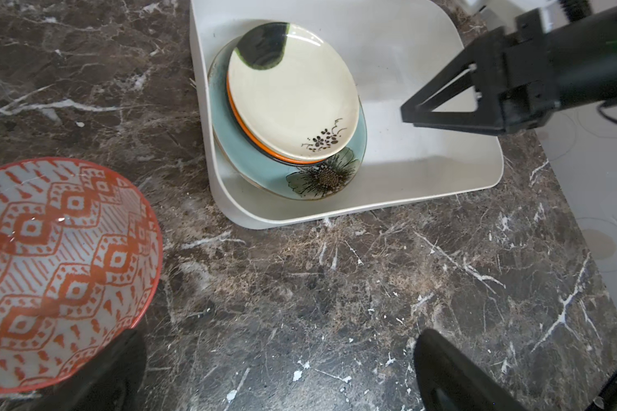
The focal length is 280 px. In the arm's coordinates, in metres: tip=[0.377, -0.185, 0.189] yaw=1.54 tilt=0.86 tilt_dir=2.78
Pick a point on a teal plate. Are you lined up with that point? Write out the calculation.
Teal plate: at (317, 181)
Where the gripper would land if lowered vertically: (206, 313)
Gap right in the image: about 0.109 m
Gap up in the image: about 0.125 m
Image right, in the arm's axes = (cos(yaw), sin(yaw)) = (cos(1.54), sin(1.54)) = (0.031, 1.000)
Image up, in the arm's axes = (-sin(yaw), cos(yaw)) = (-1.000, 0.031)
Move = gap right * image right + gap up * image up = 0.109 * (0.031, 1.000) + 0.125 * (-1.000, 0.031) = (-0.122, 0.113) m
New position = tip + move = (0.377, -0.185) + (-0.122, 0.113) = (0.255, -0.072) m
Distance to move = sqrt((-0.122)^2 + 0.113^2) = 0.166 m
Lined up (within 0.02 m)? 0.166 >= 0.02, so no
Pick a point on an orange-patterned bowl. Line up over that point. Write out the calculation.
Orange-patterned bowl: at (28, 267)
Where the gripper would land if lowered vertically: (206, 313)
Gap right in the image: about -0.124 m
Gap up in the image: about 0.032 m
Image right, in the arm's axes = (cos(yaw), sin(yaw)) = (cos(1.54), sin(1.54)) = (0.031, 1.000)
Image up, in the arm's axes = (-sin(yaw), cos(yaw)) = (-1.000, 0.031)
Move = gap right * image right + gap up * image up = -0.124 * (0.031, 1.000) + 0.032 * (-1.000, 0.031) = (-0.036, -0.123) m
New position = tip + move = (0.377, -0.185) + (-0.036, -0.123) = (0.341, -0.308) m
Distance to move = sqrt((-0.036)^2 + (-0.123)^2) = 0.128 m
Lined up already (within 0.02 m)? 0.128 >= 0.02, so no
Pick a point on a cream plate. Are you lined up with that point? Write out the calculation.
Cream plate: at (292, 87)
Where the gripper would land if lowered vertically: (206, 313)
Gap right in the image: about 0.072 m
Gap up in the image: about 0.218 m
Image right, in the arm's axes = (cos(yaw), sin(yaw)) = (cos(1.54), sin(1.54)) = (0.031, 1.000)
Image up, in the arm's axes = (-sin(yaw), cos(yaw)) = (-1.000, 0.031)
Move = gap right * image right + gap up * image up = 0.072 * (0.031, 1.000) + 0.218 * (-1.000, 0.031) = (-0.216, 0.079) m
New position = tip + move = (0.377, -0.185) + (-0.216, 0.079) = (0.161, -0.106) m
Distance to move = sqrt((-0.216)^2 + 0.079^2) = 0.230 m
Lined up (within 0.02 m)? 0.230 >= 0.02, so no
